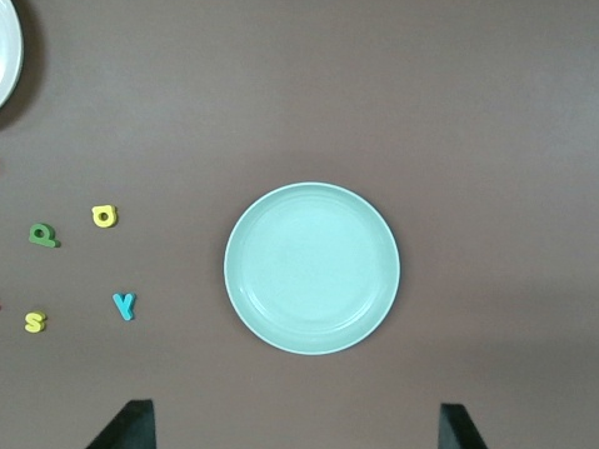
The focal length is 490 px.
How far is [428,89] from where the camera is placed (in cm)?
54.2

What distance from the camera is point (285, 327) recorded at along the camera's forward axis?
575 mm

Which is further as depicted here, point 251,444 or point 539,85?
point 251,444

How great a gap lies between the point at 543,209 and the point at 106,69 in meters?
0.528

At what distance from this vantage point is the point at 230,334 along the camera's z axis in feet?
1.940

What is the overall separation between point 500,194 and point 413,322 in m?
0.182

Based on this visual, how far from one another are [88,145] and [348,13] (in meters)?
0.335

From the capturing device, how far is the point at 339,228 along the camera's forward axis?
560 millimetres

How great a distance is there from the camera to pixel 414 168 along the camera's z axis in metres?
0.552

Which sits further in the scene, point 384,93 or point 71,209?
point 71,209

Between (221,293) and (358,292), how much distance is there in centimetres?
16.3

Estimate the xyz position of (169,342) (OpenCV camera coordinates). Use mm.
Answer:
(-158, 144, 599)

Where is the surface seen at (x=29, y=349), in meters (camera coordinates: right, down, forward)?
(-0.334, 0.155, 0.615)

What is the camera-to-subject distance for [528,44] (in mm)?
527

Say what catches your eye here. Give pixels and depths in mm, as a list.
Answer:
- green plate [312,268]: 569 mm

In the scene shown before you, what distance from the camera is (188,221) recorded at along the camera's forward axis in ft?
1.907

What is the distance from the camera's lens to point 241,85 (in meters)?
0.559
